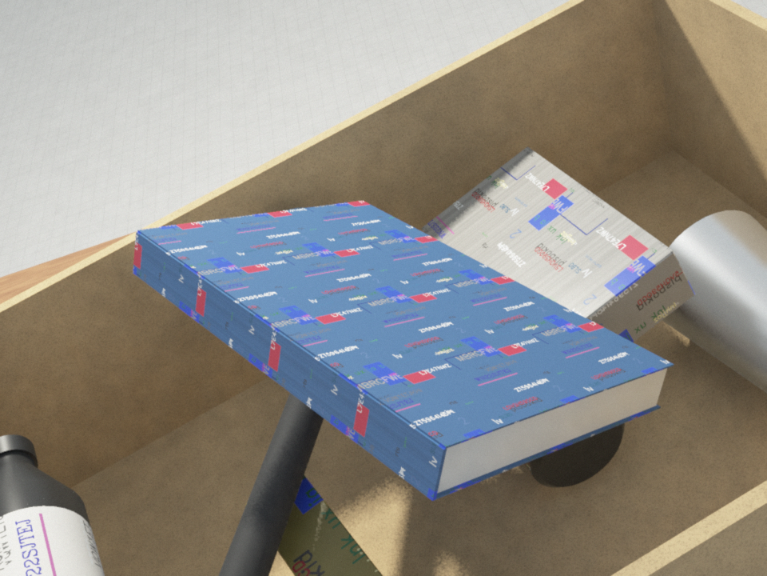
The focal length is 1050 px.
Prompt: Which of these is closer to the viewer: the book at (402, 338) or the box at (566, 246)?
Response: The book is closer to the camera.

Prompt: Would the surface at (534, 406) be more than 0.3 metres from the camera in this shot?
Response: yep

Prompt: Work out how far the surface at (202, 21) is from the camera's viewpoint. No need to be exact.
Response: The depth is 3.35 metres.

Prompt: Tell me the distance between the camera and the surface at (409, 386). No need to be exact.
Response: 0.46 metres or so.

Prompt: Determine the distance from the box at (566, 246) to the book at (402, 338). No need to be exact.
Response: My estimate is 0.17 metres.

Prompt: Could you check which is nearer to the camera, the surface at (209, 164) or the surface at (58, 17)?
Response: The closer one is the surface at (209, 164).

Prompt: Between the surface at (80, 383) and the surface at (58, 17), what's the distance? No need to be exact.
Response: About 3.29 metres, straight-line.

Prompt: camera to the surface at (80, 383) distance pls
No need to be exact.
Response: I'd estimate 0.74 metres.

